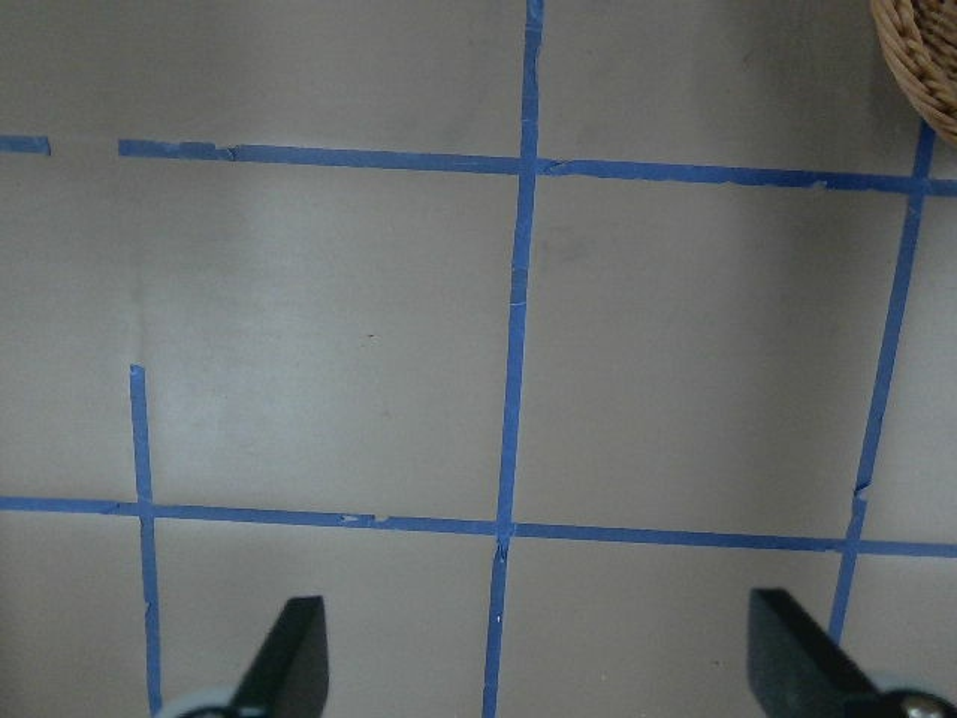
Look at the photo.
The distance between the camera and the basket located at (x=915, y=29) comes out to 33.4 cm.
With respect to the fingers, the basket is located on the right.
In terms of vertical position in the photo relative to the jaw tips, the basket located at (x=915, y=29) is further up.
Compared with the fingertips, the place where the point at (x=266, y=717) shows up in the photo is lower.
